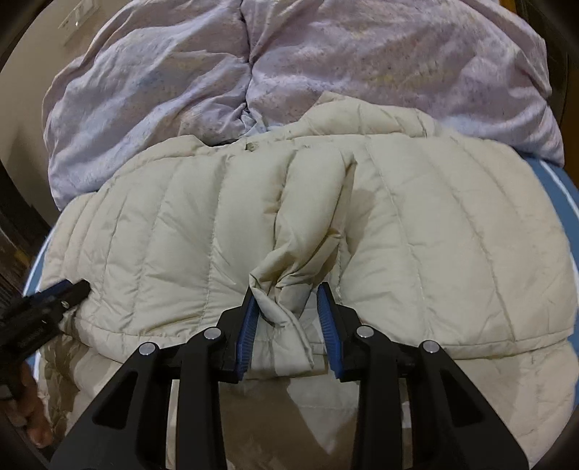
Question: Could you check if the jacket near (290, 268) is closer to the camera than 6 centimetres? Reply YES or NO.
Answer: NO

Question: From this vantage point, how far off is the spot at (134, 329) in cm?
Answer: 10.3

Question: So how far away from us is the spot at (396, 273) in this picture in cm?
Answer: 10.5

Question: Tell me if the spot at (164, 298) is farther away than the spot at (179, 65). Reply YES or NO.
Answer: NO

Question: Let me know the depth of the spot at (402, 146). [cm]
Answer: 17.1

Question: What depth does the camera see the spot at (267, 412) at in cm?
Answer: 7.5

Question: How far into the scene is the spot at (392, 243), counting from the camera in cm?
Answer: 11.7

